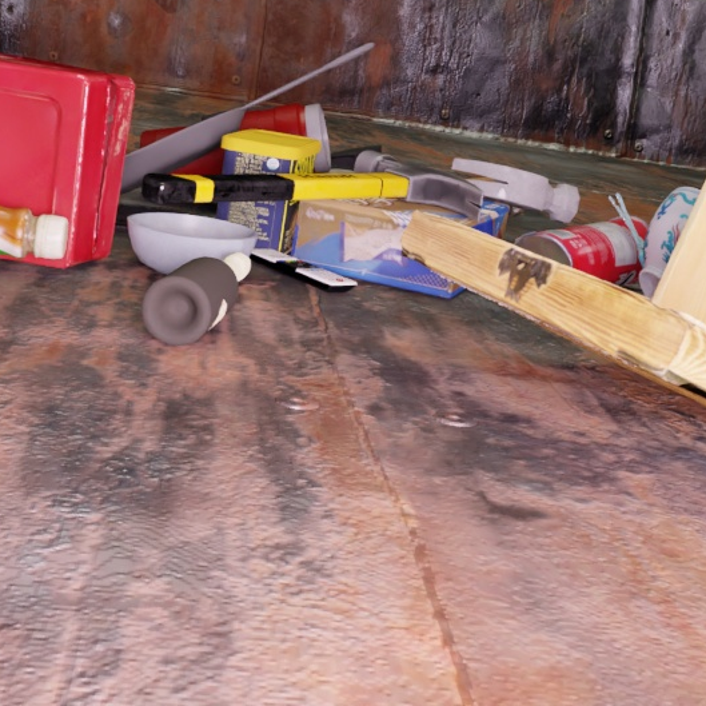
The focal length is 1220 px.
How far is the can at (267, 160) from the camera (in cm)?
116.8
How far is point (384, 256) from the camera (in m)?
1.13
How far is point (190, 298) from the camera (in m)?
0.84
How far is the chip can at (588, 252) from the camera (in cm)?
117.7
